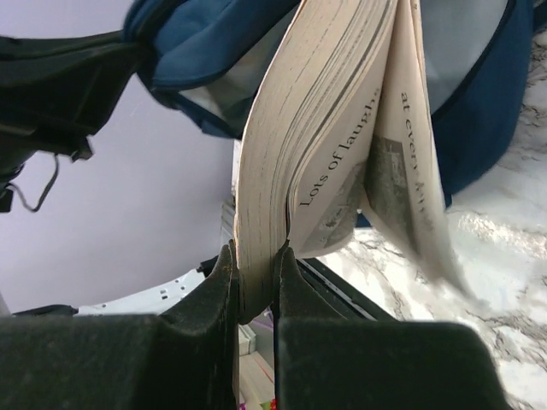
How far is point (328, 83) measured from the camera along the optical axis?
4.56 inches

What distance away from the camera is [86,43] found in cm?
23.8

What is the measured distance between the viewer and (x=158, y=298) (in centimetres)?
50.5

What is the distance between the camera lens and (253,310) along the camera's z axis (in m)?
0.127

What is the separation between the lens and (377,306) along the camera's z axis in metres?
0.427

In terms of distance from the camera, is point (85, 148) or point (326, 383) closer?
point (326, 383)

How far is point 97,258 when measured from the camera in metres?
0.734

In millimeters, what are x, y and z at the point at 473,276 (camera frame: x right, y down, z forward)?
(188, 66, 317)

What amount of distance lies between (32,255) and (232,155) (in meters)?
0.468

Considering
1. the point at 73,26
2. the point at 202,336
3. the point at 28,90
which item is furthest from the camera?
the point at 73,26

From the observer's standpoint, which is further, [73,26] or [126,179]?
[126,179]

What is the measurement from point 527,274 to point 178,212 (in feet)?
2.223

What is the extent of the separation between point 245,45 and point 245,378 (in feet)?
2.047

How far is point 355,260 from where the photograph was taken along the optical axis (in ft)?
1.490

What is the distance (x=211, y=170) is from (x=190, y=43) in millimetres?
589

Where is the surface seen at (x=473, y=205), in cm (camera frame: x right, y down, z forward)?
(18.4, -0.1, 31.0)

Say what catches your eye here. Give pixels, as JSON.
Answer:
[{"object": "page block", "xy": [325, 128]}]

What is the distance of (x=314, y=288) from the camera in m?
0.525
